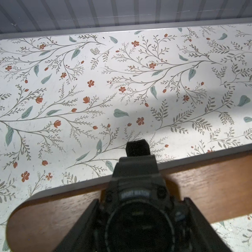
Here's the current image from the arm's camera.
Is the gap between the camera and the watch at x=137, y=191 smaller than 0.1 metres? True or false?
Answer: true
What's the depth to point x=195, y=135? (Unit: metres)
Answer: roughly 0.259 metres
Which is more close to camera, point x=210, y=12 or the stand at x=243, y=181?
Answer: the stand at x=243, y=181
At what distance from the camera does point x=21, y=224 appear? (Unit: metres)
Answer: roughly 0.104 metres
